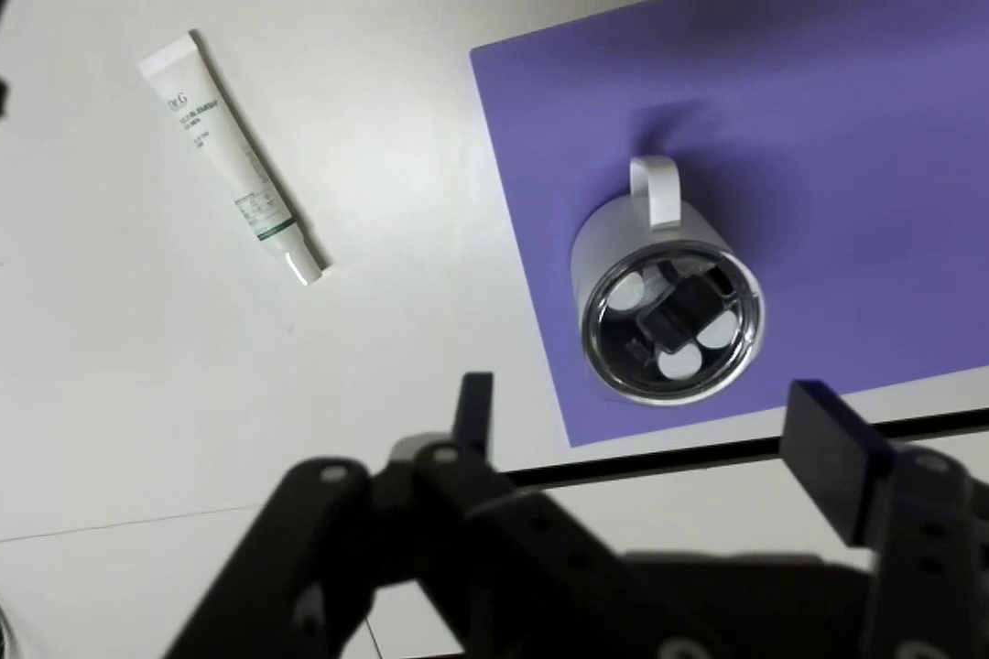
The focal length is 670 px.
1. If I poke the left side of the mug, as seen in the image, does it move closer to the white tube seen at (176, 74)?
no
2. Suppose the white tube gets carried past the mug to its far side. Would it go right or left across the image?
right
